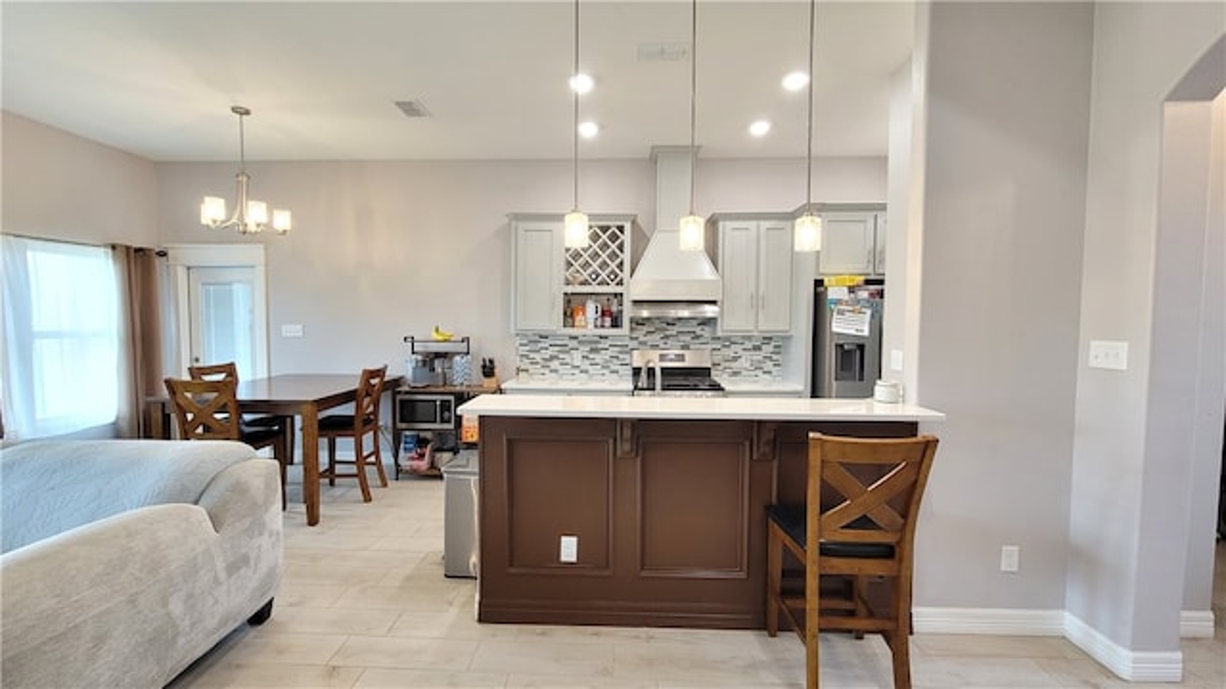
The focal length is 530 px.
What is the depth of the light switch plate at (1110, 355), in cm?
214.5
